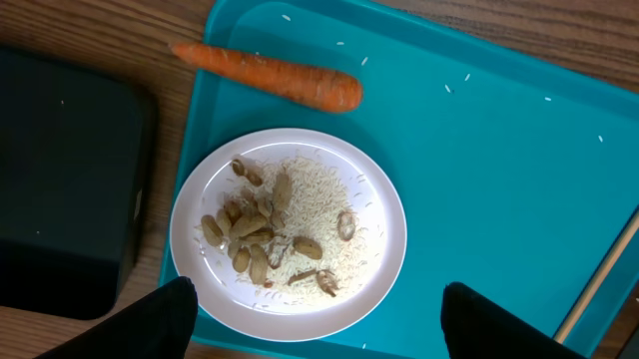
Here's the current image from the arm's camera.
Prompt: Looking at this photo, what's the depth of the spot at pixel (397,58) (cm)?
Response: 24.1 cm.

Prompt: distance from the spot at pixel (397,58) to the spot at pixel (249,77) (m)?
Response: Somewhere around 0.111 m.

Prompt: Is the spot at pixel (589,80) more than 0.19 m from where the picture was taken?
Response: yes

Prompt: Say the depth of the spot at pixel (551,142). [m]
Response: Around 0.268 m.

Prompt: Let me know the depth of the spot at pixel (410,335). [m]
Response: It's about 0.315 m away.

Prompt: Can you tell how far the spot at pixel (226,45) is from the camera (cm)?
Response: 23.0 cm or so.

